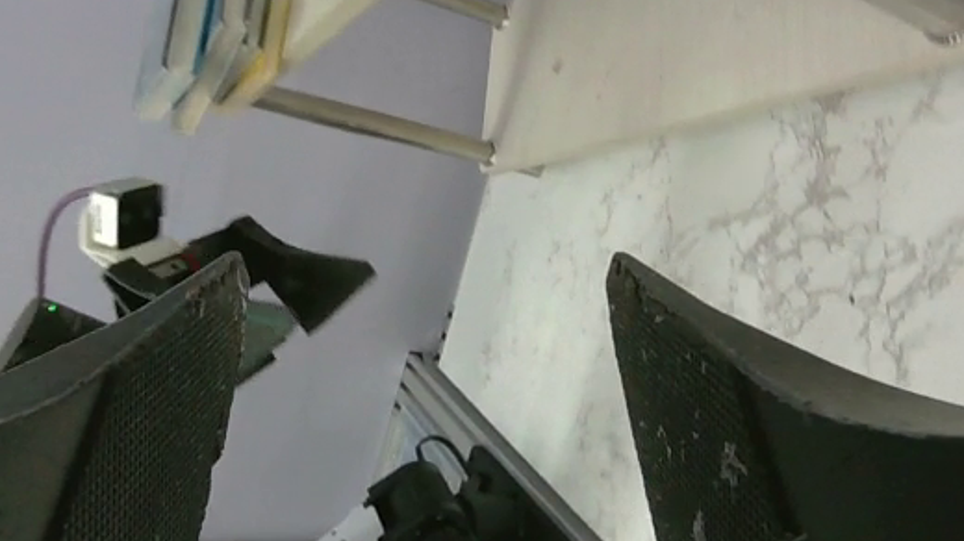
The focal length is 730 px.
Which way is the book seen at (171, 58), left or right of the gripper jaws? Answer in JSON. -> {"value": "left"}
